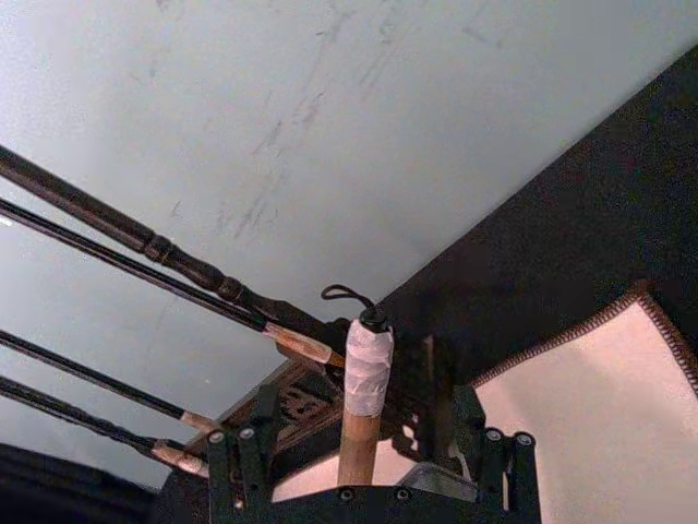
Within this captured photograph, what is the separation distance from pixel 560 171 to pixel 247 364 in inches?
17.29

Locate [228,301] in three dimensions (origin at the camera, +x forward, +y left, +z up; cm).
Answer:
(22.3, 6.1, -2.0)

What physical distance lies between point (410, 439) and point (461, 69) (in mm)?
242

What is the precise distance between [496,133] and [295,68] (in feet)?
0.51

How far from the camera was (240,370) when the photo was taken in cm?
58.5

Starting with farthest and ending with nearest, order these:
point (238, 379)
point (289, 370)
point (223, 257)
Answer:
point (238, 379), point (223, 257), point (289, 370)

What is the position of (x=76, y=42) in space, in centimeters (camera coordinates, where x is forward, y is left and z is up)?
(30.7, 19.4, 15.9)

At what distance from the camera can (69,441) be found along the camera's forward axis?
0.83m

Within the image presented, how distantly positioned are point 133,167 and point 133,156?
12 mm

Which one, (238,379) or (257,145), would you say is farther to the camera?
(238,379)

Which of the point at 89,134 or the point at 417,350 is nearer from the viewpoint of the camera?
the point at 417,350

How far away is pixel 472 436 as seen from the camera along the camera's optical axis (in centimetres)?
14.2

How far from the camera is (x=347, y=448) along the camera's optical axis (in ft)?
0.49

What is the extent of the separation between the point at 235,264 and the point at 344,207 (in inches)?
5.48

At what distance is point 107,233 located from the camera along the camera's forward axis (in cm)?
20.5

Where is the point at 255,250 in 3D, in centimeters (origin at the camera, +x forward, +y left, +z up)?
(42.8, 9.0, 1.2)

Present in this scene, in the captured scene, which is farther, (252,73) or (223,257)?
(223,257)

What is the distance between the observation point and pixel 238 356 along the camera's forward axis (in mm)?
563

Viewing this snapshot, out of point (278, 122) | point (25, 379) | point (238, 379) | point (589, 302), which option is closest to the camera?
point (589, 302)

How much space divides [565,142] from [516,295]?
0.13 metres

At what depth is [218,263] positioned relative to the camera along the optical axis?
0.45m

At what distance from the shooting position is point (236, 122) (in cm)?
33.7

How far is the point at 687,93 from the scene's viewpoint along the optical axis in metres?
0.24
